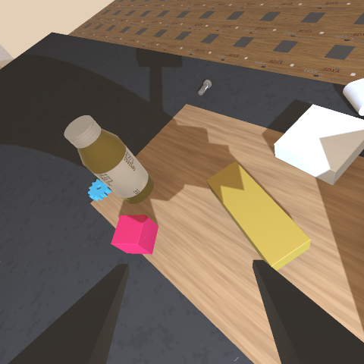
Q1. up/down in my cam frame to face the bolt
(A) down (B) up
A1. (B) up

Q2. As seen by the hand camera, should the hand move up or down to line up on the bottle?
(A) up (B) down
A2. (A) up

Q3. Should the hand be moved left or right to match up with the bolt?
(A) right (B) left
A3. (A) right

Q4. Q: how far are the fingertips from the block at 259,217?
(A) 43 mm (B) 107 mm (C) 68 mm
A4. (B) 107 mm

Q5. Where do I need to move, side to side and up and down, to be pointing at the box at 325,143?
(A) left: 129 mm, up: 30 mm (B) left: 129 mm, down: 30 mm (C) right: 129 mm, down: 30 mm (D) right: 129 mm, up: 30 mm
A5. (D) right: 129 mm, up: 30 mm

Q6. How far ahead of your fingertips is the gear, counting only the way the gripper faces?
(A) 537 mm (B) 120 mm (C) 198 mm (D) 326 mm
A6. (C) 198 mm

